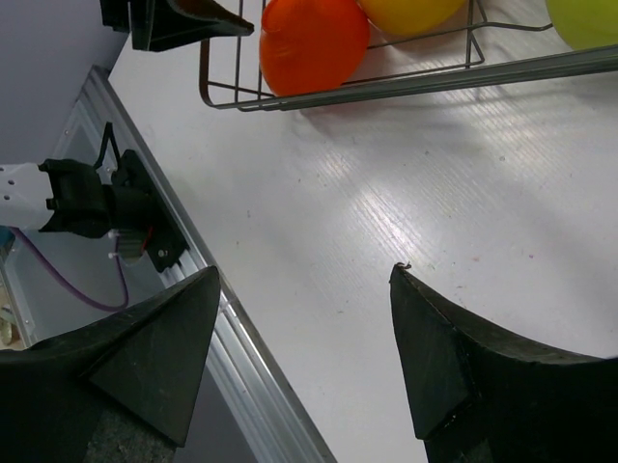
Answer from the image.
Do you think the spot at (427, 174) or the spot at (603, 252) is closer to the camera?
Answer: Should be the spot at (603, 252).
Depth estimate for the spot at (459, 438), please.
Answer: Approximately 7.6 cm.
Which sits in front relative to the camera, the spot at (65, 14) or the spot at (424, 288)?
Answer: The spot at (424, 288).
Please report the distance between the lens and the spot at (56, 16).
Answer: 57.0 cm.
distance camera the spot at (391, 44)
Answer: The camera is 36.1 cm from the spot at (391, 44).
